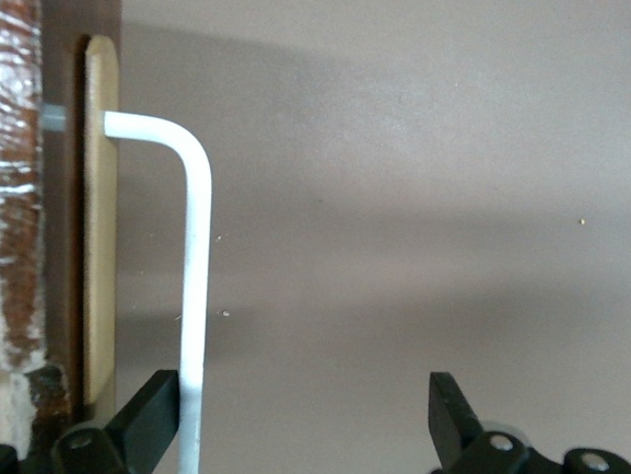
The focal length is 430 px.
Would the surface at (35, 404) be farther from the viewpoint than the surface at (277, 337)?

no

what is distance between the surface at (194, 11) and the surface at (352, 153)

I'd say 13.9cm.

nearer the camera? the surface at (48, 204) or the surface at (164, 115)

It's the surface at (48, 204).

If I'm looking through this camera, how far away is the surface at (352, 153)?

Approximately 31.2cm.

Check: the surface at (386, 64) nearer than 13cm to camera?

no

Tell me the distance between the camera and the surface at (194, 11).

Estimated at 27.3cm.

